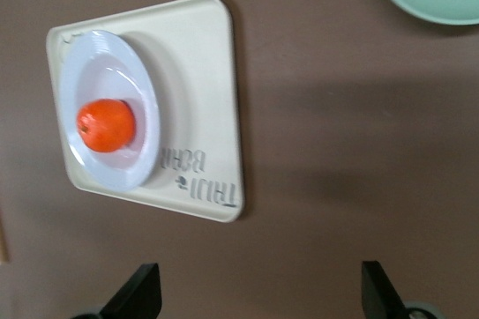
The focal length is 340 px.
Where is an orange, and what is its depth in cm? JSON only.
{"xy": [106, 125], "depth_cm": 44.8}
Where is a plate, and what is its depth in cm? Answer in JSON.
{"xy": [137, 88], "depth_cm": 47.0}
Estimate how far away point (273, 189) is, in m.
0.387
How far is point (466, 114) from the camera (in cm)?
27.5
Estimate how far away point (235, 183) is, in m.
0.411
